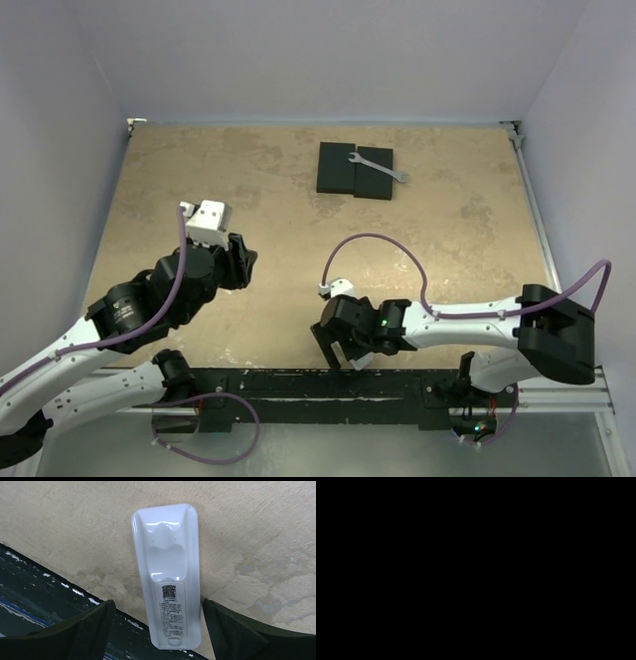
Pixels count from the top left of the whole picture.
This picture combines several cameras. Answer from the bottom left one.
Input: width of the remote control at 169,574? (in cm) No need to be exact. Answer in JSON.
Output: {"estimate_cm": 5}
Input: Give me the range from the camera to the black rail at 37,589. (in cm) No need to be exact. Answer in JSON.
Output: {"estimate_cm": 17}
